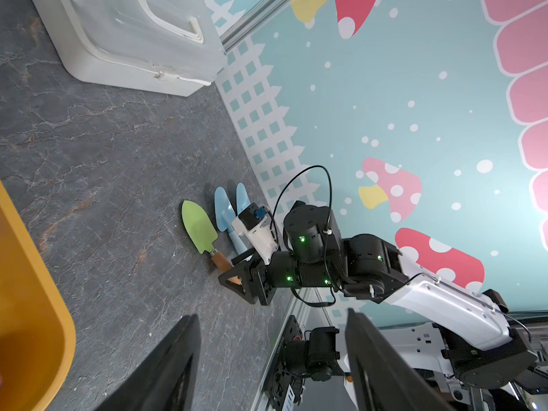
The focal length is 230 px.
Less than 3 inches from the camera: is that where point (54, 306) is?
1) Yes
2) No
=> 2) No
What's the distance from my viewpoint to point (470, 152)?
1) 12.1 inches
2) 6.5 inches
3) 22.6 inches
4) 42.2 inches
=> 3) 22.6 inches
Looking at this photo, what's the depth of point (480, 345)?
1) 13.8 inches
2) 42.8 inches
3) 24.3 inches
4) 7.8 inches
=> 1) 13.8 inches
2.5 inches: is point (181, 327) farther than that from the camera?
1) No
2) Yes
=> 2) Yes
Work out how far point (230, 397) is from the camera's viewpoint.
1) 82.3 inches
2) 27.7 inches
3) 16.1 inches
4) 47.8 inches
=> 3) 16.1 inches
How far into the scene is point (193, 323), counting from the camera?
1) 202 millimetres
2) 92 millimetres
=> 2) 92 millimetres
